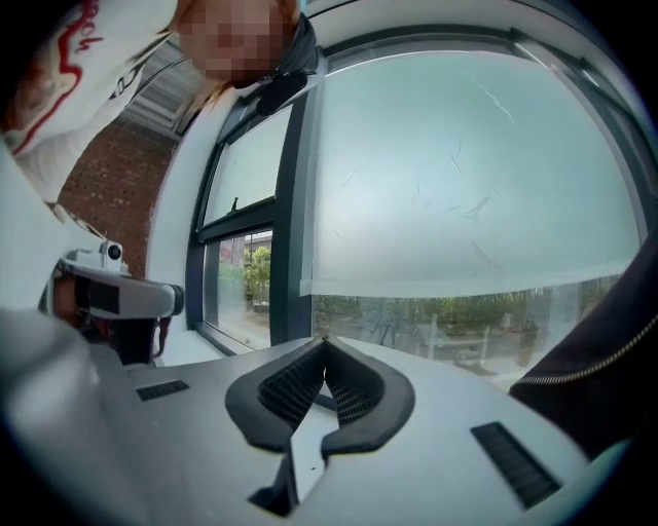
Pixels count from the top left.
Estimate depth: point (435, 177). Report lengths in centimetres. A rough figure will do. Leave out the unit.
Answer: 38
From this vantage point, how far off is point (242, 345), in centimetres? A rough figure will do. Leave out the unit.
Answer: 65
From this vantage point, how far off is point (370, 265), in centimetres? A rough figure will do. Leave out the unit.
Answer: 45
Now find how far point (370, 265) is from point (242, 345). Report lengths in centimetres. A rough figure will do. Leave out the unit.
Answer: 72
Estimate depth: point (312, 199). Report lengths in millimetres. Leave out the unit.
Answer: 543
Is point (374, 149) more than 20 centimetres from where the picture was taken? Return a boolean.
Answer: True
